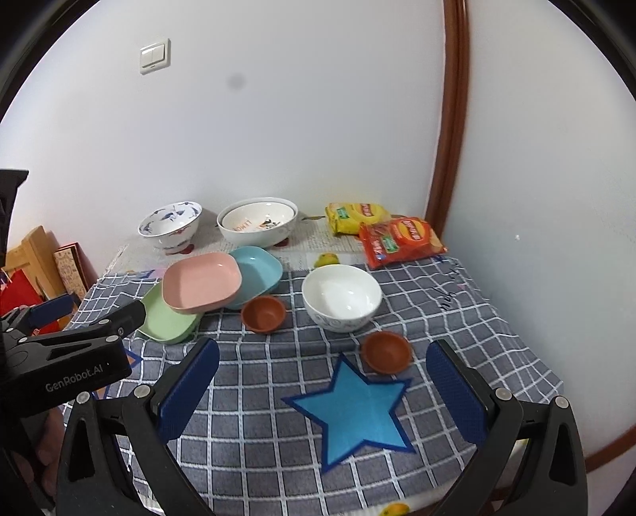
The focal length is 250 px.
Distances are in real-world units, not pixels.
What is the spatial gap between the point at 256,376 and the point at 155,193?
0.600 metres

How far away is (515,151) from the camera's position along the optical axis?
379 mm

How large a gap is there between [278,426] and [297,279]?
0.925 ft

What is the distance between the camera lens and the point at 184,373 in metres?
0.076

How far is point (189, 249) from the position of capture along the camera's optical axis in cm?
55.4

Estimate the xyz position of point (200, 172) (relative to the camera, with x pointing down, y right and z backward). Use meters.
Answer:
(-0.267, -0.335, -0.568)

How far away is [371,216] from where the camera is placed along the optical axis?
2.023 ft

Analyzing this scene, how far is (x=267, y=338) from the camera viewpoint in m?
0.358

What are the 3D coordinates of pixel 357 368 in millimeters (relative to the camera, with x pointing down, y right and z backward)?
(141, 49, -330)

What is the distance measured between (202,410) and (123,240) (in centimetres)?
68.2

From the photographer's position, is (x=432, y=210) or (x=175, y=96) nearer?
(x=175, y=96)

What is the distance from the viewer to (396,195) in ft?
2.345

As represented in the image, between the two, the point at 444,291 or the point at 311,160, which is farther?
the point at 311,160

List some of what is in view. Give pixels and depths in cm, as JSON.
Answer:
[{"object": "worktop", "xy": [497, 317], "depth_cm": 39.2}]

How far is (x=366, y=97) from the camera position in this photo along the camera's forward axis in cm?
52.2

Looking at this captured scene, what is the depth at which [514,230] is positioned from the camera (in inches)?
17.17

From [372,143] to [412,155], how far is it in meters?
0.133

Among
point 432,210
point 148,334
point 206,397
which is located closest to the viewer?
point 206,397
